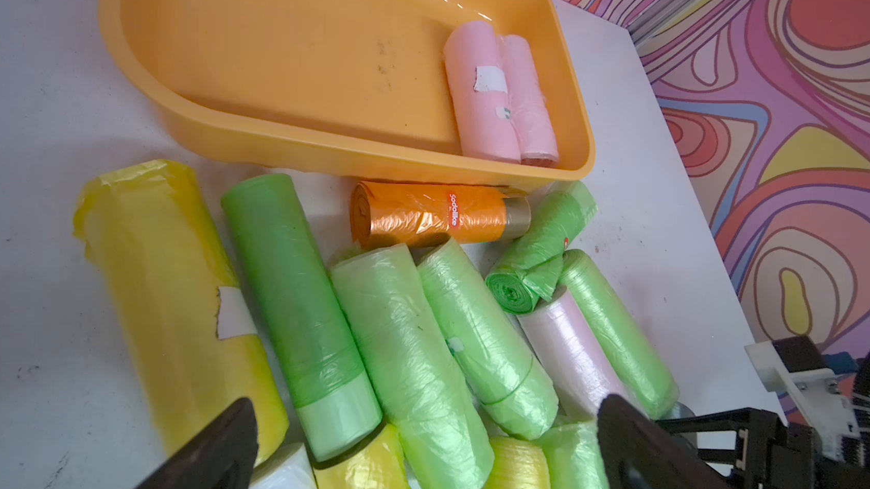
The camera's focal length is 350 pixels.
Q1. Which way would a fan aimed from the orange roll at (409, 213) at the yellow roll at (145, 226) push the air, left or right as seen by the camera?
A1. left

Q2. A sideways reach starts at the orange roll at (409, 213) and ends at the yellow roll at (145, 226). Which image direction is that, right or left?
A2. left

